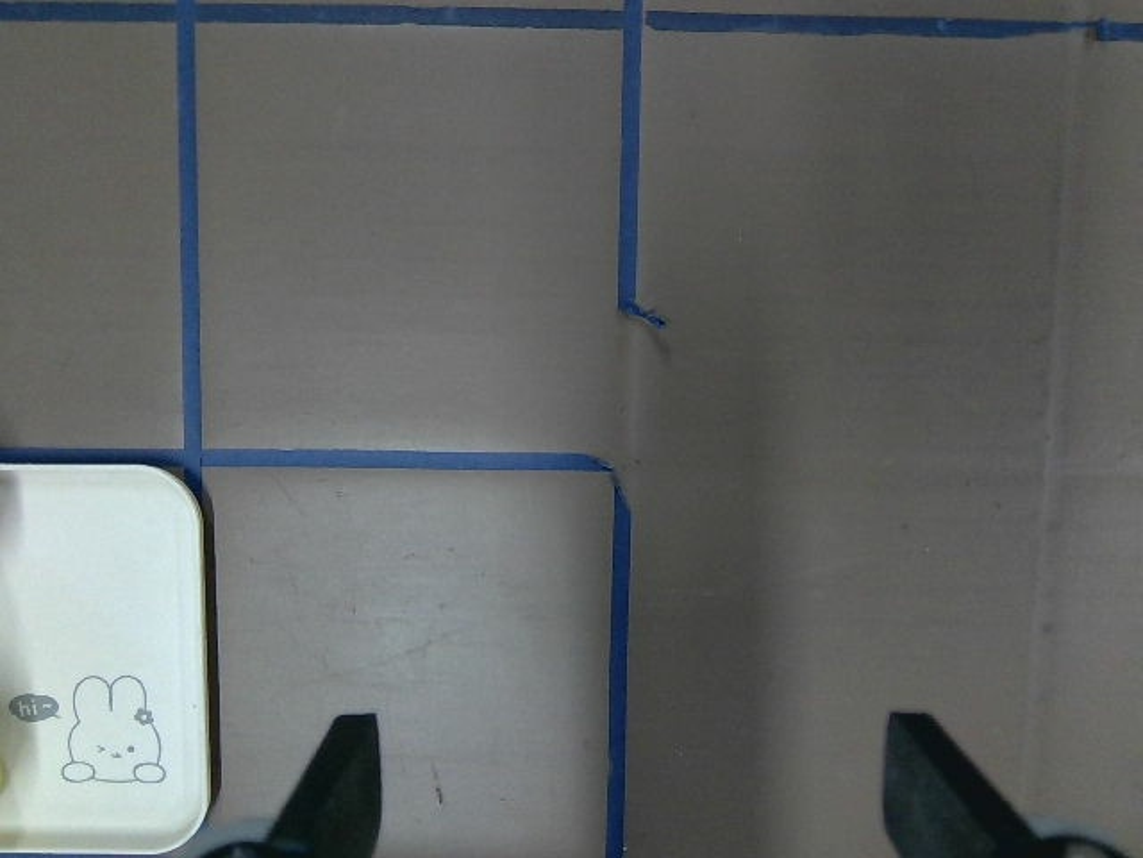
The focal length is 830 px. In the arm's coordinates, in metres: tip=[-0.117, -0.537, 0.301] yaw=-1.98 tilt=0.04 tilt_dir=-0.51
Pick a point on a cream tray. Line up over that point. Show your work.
Cream tray: at (88, 590)
Going straight down, the gripper lands at: (596, 497)
Gap right in the image ≈ -0.287 m
Gap up in the image ≈ -0.049 m
Image right, in the arm's axes = (cos(yaw), sin(yaw)) = (cos(-1.98), sin(-1.98)) = (-0.398, -0.917)
Image up, in the arm's axes = (-sin(yaw), cos(yaw)) = (0.917, -0.398)
Move = gap right · image right + gap up · image up = -0.287 · (-0.398, -0.917) + (-0.049) · (0.917, -0.398) = (0.069, 0.283) m
Goal = tip + move = (-0.117, -0.537) + (0.069, 0.283) = (-0.048, -0.254) m
Distance to move = √(0.069² + 0.283²) = 0.291 m
Lined up to begin with (within 0.02 m)? 0.291 ≥ 0.02, so no
